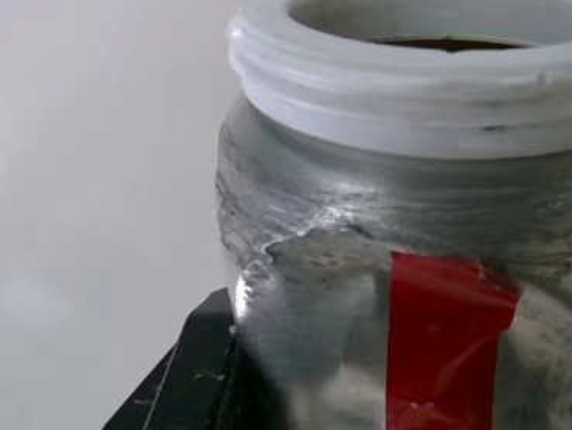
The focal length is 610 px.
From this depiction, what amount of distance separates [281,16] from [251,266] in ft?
0.084

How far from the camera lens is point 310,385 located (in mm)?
63

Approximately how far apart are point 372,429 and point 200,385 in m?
0.019

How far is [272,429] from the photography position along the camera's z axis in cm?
7.1

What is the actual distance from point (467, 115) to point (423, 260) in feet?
0.043

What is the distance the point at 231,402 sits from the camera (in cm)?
6.6

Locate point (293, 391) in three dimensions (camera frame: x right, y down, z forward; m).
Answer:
(0.001, 0.019, 0.065)

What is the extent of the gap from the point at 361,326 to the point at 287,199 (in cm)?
1.4

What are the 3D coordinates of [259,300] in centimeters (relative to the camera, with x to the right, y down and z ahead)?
(-0.3, 0.9, 6.3)

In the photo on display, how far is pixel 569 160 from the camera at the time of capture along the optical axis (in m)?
0.053

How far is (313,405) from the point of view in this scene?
0.065m

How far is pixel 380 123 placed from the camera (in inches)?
2.08

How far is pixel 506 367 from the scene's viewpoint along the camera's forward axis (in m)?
0.056

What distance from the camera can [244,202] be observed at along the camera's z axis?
0.206 feet

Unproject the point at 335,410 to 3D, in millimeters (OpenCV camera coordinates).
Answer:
(5, 20, 63)

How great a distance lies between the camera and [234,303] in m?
0.069
